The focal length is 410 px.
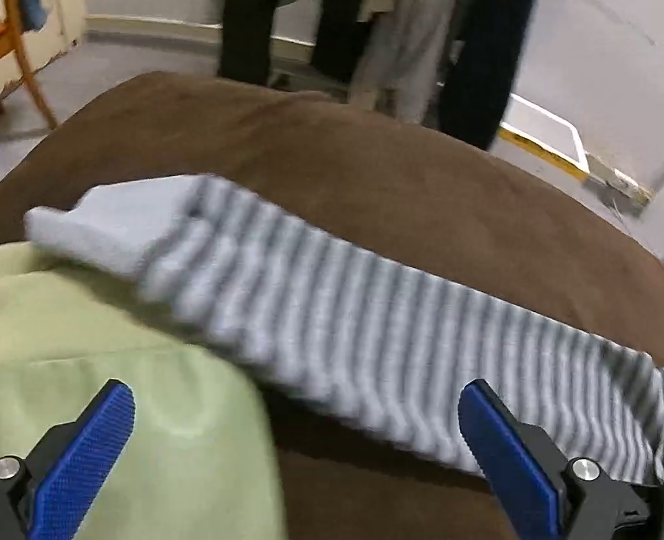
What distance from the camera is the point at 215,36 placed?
126.3 centimetres

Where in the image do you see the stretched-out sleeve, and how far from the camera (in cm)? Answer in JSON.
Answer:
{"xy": [354, 336], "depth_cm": 25.2}

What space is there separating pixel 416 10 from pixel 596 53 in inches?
28.95

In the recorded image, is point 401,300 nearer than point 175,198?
No

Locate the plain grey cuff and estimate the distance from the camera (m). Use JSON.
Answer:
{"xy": [97, 227], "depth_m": 0.178}

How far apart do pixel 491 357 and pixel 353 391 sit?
0.120 meters

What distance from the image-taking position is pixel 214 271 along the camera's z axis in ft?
0.675

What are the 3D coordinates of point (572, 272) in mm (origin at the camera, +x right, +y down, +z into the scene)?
(228, 2, 334)

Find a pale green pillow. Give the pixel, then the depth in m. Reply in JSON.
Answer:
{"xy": [190, 494], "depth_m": 0.146}

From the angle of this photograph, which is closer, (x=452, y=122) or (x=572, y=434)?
(x=572, y=434)

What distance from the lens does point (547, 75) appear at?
39.69 inches

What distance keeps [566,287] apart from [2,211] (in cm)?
49.3

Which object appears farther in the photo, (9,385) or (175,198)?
(175,198)

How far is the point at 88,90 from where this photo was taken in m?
1.101

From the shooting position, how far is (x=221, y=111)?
350mm

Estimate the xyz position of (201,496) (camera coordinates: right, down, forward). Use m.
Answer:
(-0.054, 0.097, 0.148)

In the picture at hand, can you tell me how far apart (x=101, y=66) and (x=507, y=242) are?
1.504 m

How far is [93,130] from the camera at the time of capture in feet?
1.051

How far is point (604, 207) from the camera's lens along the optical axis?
120.3 centimetres

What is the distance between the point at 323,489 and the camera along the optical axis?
21.0cm
